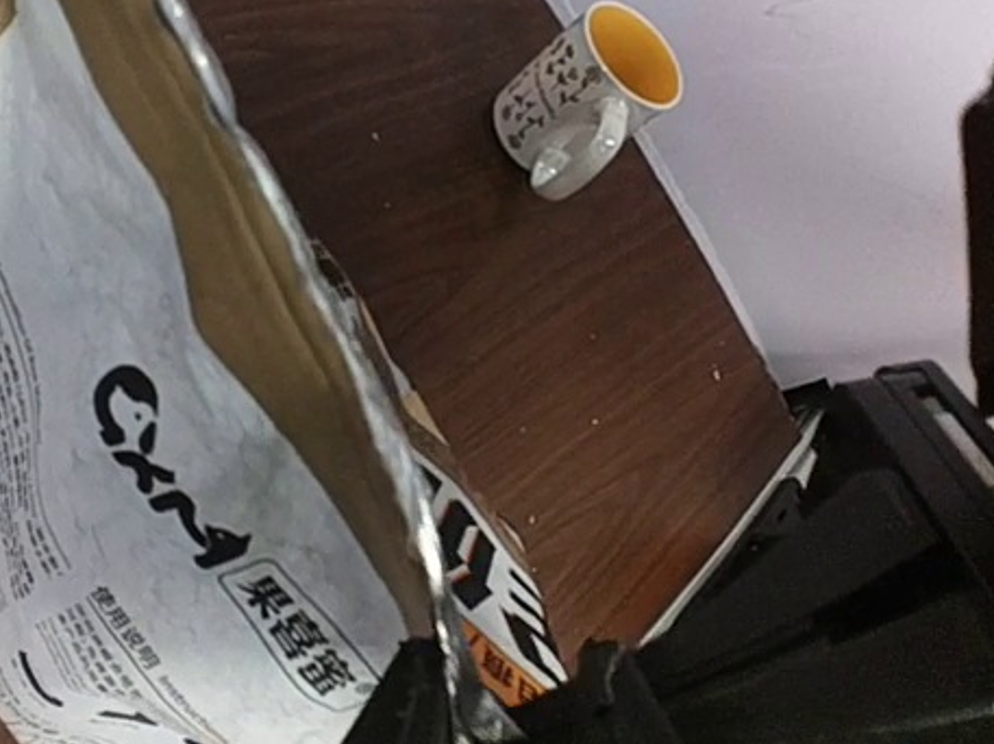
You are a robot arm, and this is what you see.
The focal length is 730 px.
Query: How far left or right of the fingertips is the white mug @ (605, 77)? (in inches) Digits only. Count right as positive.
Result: 2.3
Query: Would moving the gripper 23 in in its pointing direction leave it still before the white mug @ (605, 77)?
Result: No.
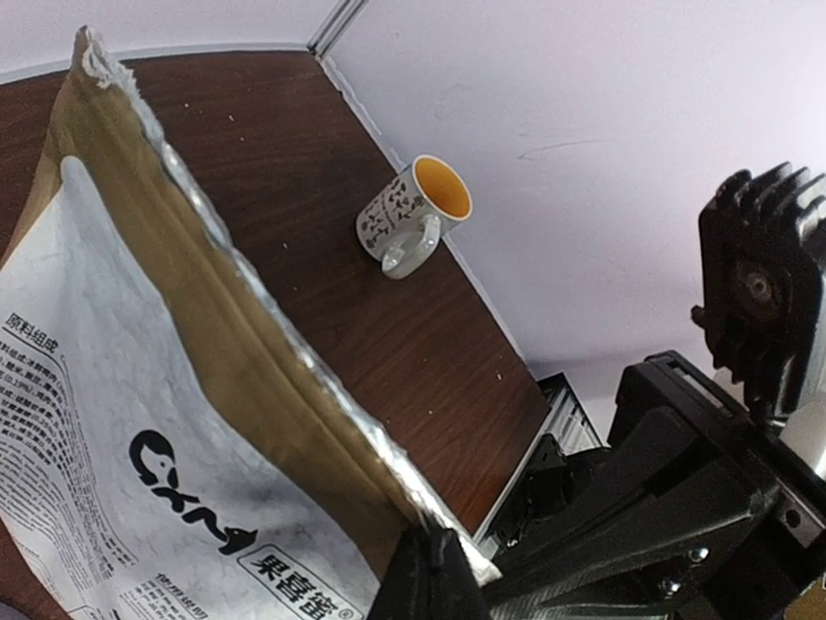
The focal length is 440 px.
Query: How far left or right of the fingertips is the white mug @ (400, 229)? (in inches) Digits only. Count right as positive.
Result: -1.2
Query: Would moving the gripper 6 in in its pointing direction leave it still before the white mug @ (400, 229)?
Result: Yes.
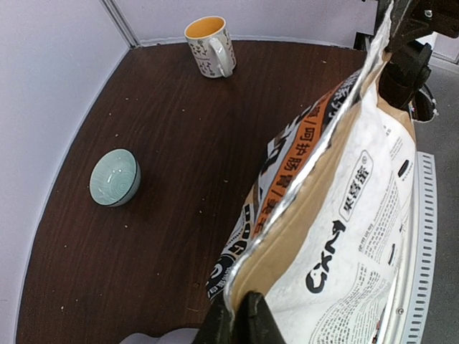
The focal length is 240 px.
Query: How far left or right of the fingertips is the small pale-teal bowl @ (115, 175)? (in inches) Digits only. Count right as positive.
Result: -9.4
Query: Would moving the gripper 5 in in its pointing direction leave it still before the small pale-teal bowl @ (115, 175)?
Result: Yes.
